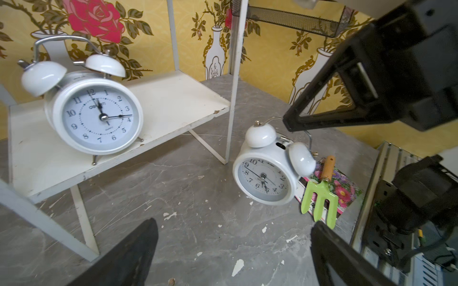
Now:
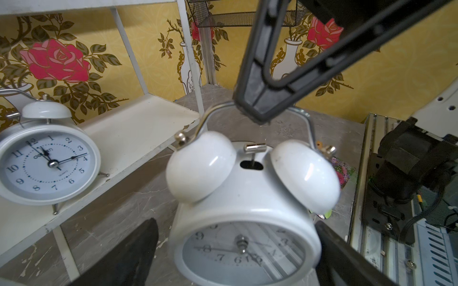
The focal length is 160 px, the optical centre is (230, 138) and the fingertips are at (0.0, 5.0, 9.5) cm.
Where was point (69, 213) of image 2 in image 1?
[105, 167]
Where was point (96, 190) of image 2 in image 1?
[131, 152]
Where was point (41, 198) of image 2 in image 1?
[88, 147]
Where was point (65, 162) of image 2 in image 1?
[113, 118]
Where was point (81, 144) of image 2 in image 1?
[129, 105]
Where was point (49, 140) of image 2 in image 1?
[104, 94]
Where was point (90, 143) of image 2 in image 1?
[138, 106]
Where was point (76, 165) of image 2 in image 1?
[121, 124]
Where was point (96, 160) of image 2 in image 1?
[139, 123]
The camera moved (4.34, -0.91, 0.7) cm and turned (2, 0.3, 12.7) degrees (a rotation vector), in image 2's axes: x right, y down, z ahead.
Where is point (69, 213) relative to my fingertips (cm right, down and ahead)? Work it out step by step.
Same point in image 1: (105, 167)
Lens distortion: small
Without the rotation = (105, 167) rotated by (-2, -0.3, -12.7) degrees = (113, 200)
Shift in x = 113 - 69 = 44 px
Pixels from centre = 113 - 230 = -117 px
Depth = (focal length × move right - pixels from centre × move ahead) / shift = (160 × 4.34 - (-117) × 0.7) / 44 = (694.4 - (-81.9)) / 44 = 776.3 / 44 = 17.6 cm
Right of the camera ≈ -17.7 cm
Down from the camera ≈ 7.7 cm
From the fingertips = (right, down, depth) - fingertips = (-17.7, 7.7, 17.6) - (0.0, 5.0, 9.5) = (-17.7, 2.7, 8.1) cm
Between the fingers? no
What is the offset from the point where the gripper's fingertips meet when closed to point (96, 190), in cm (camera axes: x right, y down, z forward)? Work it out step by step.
Same point in image 1: (131, 152)
Lens distortion: small
Without the rotation = (131, 152) rotated by (-2, -0.3, -12.7) degrees = (135, 179)
Shift in x = 135 - 96 = 39 px
Pixels from centre = 135 - 230 = -95 px
Depth = (focal length × move right - pixels from centre × move ahead) / shift = (160 × 4.34 - (-95) × 0.7) / 39 = (694.4 - (-66.5)) / 39 = 760.9 / 39 = 19.5 cm
Right of the camera ≈ -16.3 cm
Down from the camera ≈ 6.0 cm
From the fingertips = (right, down, depth) - fingertips = (-16.3, 6.0, 19.5) - (0.0, 5.0, 9.5) = (-16.3, 1.0, 10.0) cm
Between the fingers? no
